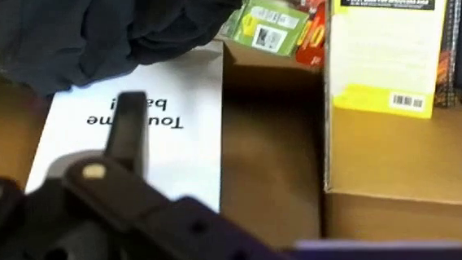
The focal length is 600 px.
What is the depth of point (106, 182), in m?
0.112
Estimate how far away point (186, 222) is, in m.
0.093
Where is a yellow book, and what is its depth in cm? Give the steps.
Pixel: (388, 6)
Endpoints: (331, 38), (440, 48)
Size in pixels = sqrt((440 - 331)**2 + (48 - 38)**2) = 109 px
Physical size ~ 14.0 cm
Distance from the camera = focal length * physical size / size in pixels = 600 * 14.0 / 109 = 77.1 cm
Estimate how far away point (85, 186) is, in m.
0.111
